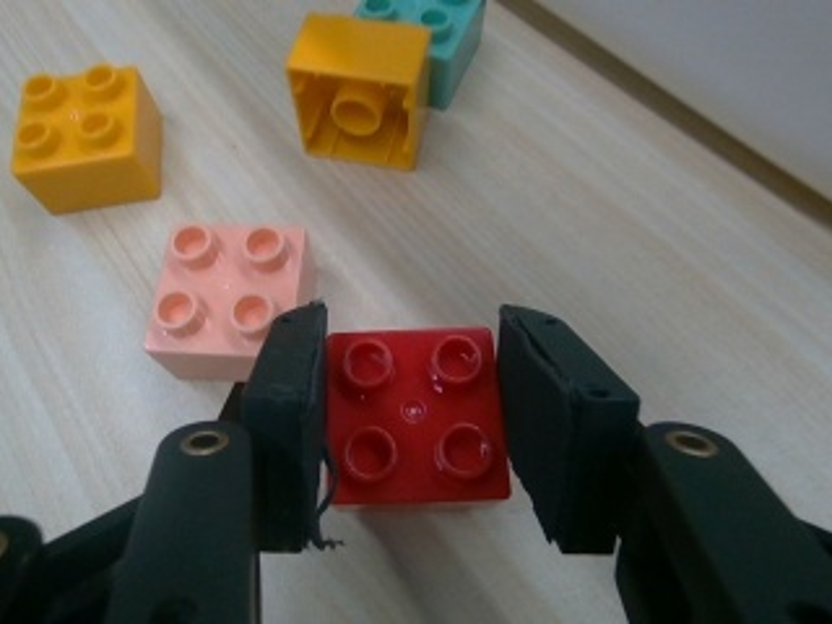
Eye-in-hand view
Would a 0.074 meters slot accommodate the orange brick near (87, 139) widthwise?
yes
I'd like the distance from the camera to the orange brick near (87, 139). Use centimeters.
Approximately 13.8 centimeters.
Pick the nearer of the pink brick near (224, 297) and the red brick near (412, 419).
Going with the red brick.
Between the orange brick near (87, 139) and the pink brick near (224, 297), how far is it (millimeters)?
That's roughly 58 millimeters.
